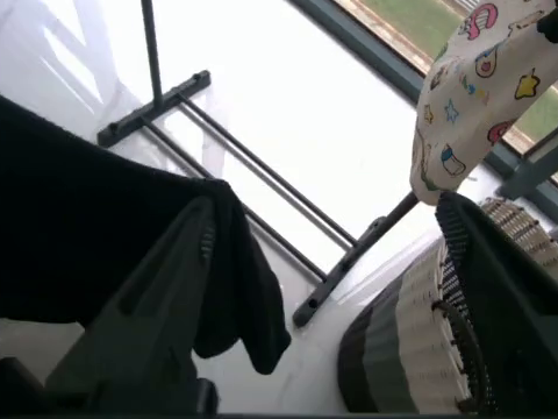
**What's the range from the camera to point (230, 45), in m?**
I'd estimate 1.35 m.

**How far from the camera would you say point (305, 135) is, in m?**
That's 1.21 m.

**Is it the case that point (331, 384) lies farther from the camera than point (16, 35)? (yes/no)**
No.

